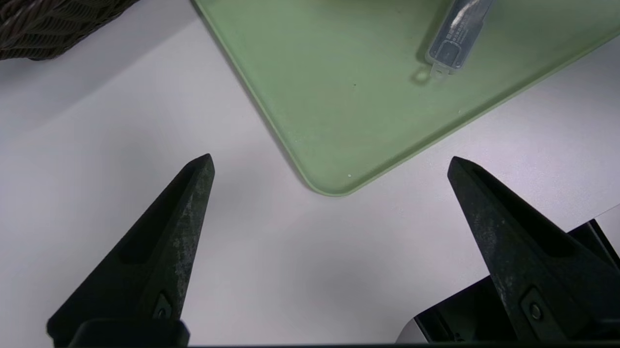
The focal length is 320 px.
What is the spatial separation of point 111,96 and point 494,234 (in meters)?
0.361

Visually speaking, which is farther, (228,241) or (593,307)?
(228,241)

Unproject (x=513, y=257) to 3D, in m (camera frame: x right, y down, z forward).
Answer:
(0.054, 0.022, 0.084)

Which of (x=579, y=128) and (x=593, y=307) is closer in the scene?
(x=593, y=307)

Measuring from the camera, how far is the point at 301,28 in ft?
1.004

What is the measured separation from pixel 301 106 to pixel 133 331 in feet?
0.887

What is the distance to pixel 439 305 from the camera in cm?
31.6

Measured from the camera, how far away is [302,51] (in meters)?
0.307

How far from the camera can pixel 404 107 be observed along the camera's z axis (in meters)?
0.303

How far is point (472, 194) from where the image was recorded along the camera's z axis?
105mm

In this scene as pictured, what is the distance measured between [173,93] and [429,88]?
0.830 ft

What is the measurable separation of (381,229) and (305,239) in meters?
0.076

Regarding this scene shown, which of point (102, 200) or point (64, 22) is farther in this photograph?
point (102, 200)

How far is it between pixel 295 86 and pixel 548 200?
26.7 centimetres

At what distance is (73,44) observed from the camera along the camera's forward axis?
31.5cm

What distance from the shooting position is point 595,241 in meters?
0.307

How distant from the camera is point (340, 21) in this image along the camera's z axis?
0.303 metres

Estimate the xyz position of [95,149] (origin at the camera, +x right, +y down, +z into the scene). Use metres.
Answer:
(-0.225, -0.025, 0.327)

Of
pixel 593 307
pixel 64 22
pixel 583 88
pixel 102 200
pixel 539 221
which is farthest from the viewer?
pixel 102 200

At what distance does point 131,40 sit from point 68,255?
23.8 cm

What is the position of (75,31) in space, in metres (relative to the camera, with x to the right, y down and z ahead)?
(-0.221, -0.135, 0.294)

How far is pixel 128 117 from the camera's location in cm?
32.3

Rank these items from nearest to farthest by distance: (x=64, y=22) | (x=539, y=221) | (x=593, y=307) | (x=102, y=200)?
(x=593, y=307), (x=539, y=221), (x=64, y=22), (x=102, y=200)
